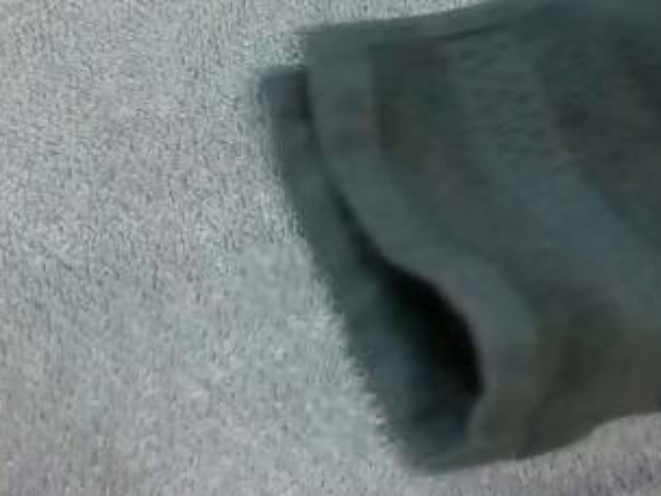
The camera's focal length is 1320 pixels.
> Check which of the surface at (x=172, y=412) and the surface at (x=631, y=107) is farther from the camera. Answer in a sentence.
The surface at (x=631, y=107) lies farther out.
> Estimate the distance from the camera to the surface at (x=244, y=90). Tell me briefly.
Approximately 36 cm.
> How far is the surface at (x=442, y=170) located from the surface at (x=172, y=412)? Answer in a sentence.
That's roughly 10 cm.
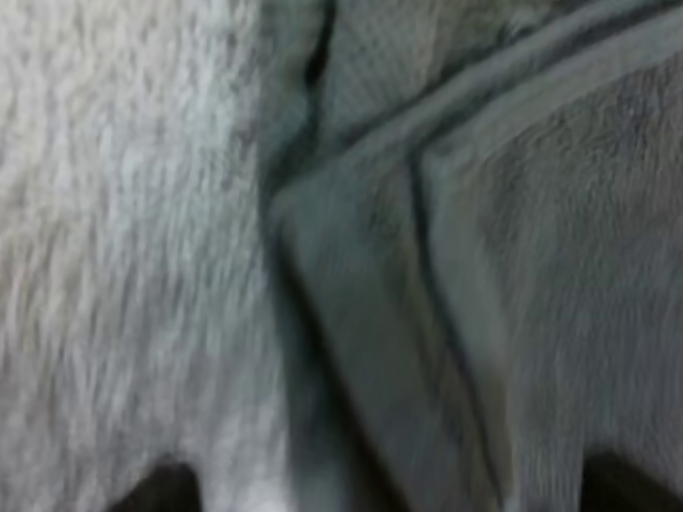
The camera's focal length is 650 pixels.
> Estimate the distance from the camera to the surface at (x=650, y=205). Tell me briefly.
Approximately 18 cm.
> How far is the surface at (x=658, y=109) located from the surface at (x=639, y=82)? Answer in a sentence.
That's roughly 1 cm.
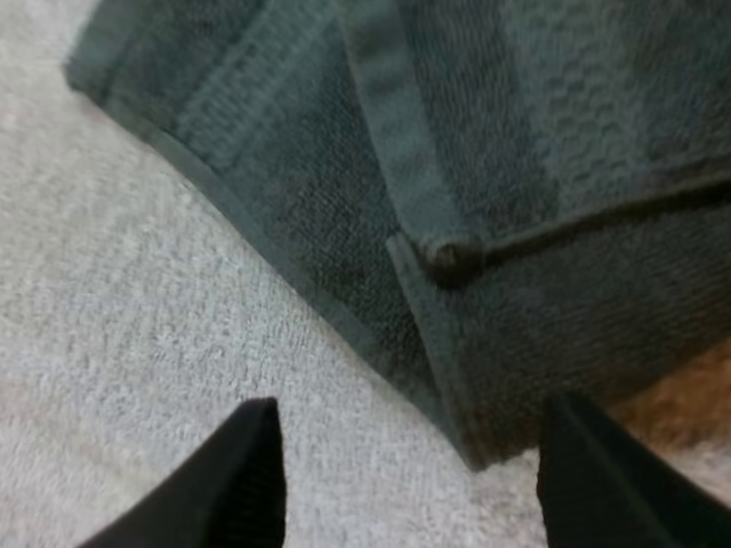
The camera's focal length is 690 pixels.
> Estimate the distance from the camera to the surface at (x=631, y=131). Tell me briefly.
Approximately 20 cm.
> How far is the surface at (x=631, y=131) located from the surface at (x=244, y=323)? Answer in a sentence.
That's roughly 13 cm.
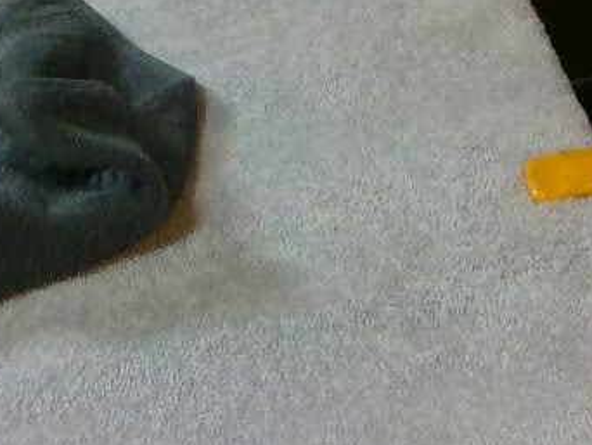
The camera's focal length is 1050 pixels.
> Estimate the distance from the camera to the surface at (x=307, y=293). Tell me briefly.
Approximately 44 cm.
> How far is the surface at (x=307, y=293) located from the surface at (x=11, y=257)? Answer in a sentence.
That's roughly 13 cm.
